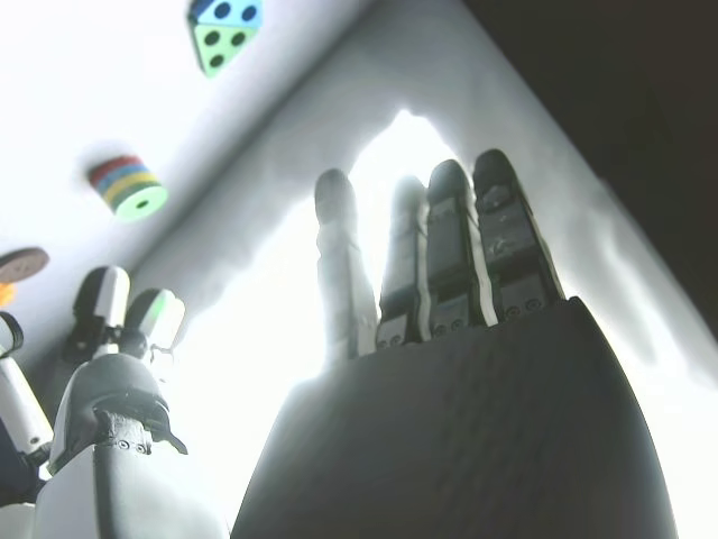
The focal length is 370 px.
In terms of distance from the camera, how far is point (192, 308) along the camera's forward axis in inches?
18.45

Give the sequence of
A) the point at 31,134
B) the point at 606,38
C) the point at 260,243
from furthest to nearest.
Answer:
the point at 260,243, the point at 606,38, the point at 31,134

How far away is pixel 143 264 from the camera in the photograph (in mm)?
486

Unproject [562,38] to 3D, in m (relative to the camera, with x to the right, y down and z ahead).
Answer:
(0.154, -0.214, 0.316)

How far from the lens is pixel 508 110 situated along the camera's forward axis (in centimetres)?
32.9

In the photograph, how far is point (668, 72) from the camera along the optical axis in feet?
0.985

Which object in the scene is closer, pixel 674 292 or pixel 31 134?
pixel 31 134

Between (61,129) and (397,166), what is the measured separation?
25.6 cm

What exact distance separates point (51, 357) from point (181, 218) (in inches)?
13.22

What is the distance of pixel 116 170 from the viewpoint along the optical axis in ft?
0.941

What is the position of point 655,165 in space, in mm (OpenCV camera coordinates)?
(232, -104, 313)

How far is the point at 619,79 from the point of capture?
31.1 cm

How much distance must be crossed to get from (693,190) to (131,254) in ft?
1.918

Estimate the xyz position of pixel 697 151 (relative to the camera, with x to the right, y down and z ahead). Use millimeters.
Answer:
(264, -115, 306)

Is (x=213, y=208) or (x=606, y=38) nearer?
(x=606, y=38)

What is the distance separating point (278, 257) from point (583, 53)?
352mm

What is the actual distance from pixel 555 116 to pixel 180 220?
0.428m

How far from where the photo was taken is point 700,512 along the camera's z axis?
12.90 inches

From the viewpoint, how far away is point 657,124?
0.310 meters

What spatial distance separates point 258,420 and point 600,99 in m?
0.493

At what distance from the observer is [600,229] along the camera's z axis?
1.068 feet

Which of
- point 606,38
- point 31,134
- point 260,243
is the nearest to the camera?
point 31,134
